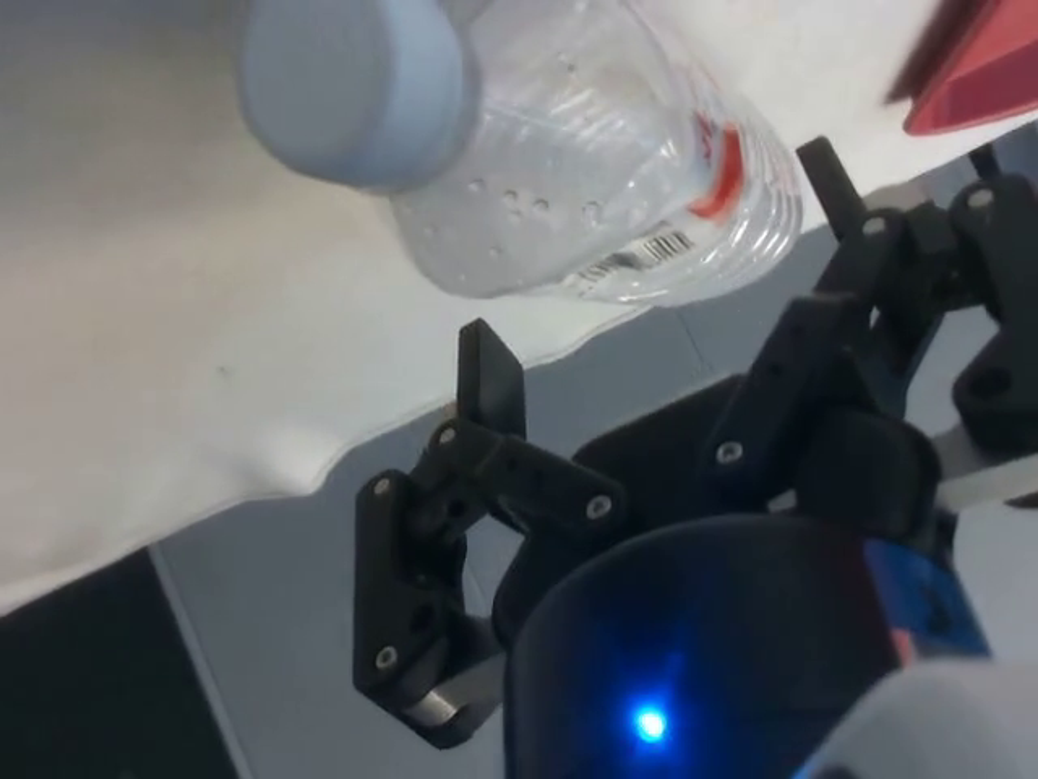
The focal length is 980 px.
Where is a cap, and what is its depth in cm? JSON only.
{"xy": [359, 83], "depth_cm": 14.3}
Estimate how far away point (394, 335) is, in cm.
45.0
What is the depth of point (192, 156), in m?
0.220
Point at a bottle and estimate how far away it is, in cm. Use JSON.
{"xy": [568, 180], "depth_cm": 17.9}
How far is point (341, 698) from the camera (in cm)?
121.9
